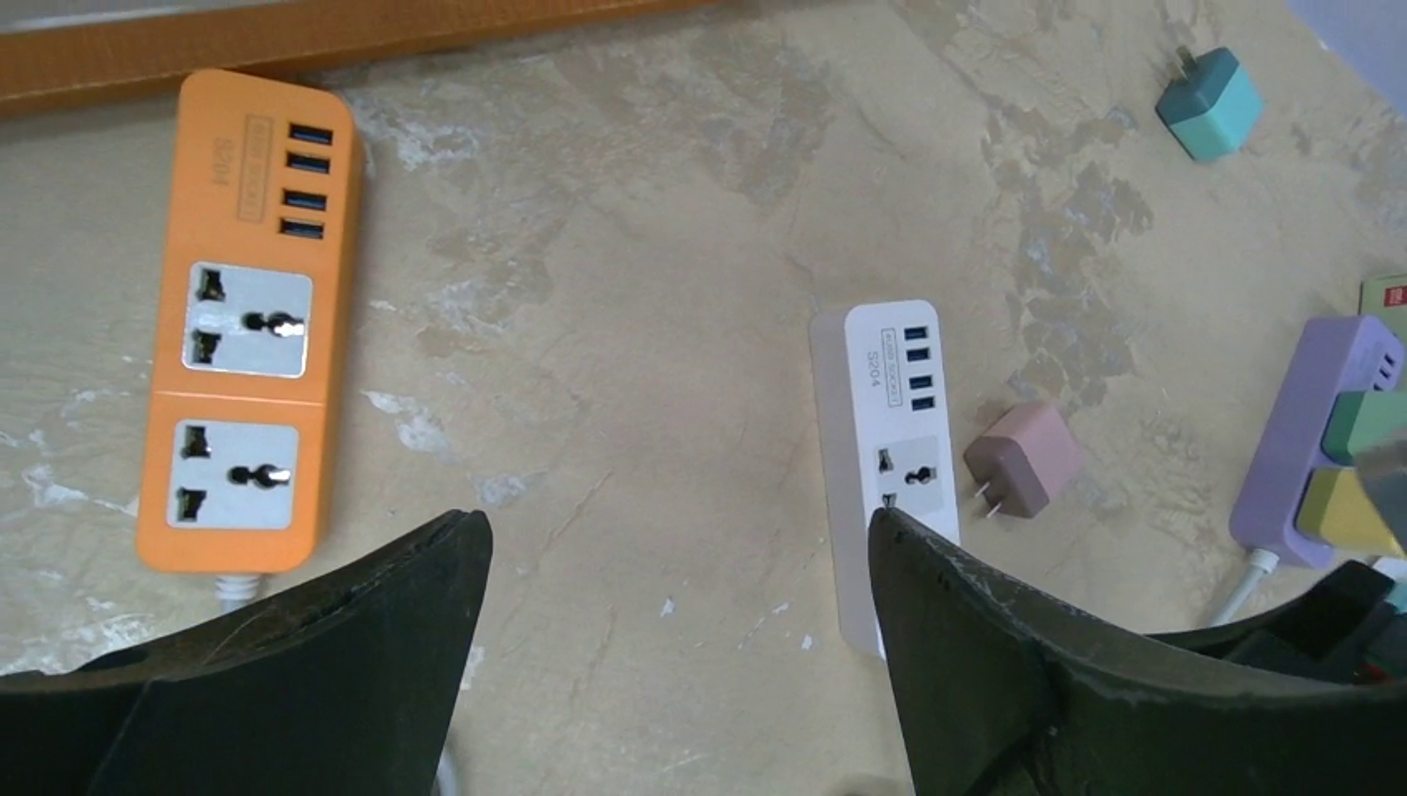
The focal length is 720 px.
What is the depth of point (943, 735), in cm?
10.2
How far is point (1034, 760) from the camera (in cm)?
7.4
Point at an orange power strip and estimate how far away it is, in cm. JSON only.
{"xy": [266, 181], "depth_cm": 22.5}
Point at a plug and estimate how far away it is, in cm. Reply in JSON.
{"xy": [1022, 456], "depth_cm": 34.0}
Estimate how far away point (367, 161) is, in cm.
26.3
